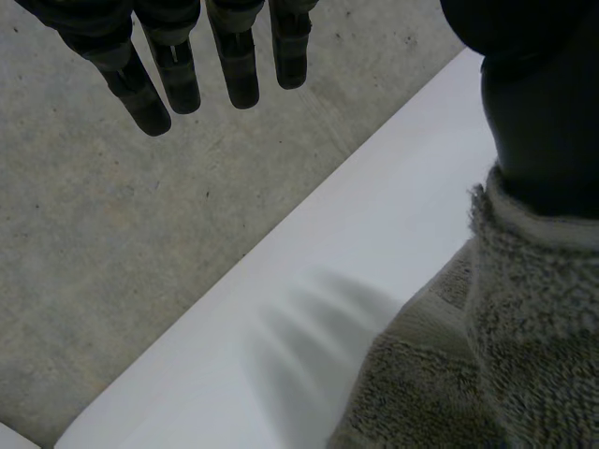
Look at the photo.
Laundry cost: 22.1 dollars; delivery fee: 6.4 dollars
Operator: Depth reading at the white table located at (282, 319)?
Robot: 33.1 centimeters
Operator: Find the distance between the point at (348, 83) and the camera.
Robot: 57.2 centimeters
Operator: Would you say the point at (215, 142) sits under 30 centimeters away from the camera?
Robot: no
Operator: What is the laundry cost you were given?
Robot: The laundry cost is 22.1 dollars.
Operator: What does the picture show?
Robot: It shows a black robotic hand with a fuzzy grey-brown cloth over a white surface, with a grey floor beside it.
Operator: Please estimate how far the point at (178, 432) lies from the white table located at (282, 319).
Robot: 12.2 centimeters
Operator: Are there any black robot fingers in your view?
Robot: Yes, black robot fingers reach in from the top of the view.
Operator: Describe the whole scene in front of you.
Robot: A smooth white surface runs diagonally across the view, with a speckled grey floor beside it. A fuzzy grey-brown cloth lies at the lower right, against a black part of the hand. Black fingers hang in from the top left, and a soft shadow falls on the white surface.
